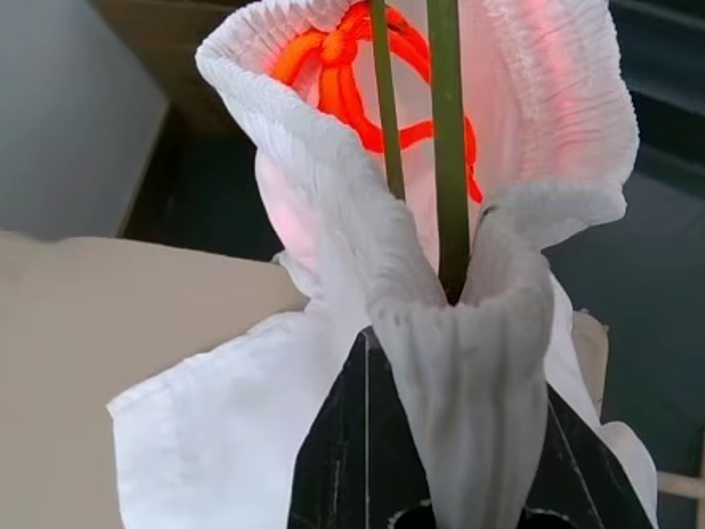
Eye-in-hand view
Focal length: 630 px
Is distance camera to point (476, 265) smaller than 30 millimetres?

No.

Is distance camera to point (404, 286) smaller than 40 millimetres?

No.

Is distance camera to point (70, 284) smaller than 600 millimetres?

Yes.

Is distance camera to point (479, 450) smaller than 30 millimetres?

No.

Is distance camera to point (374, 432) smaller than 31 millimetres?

No.

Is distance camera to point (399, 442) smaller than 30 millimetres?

No.

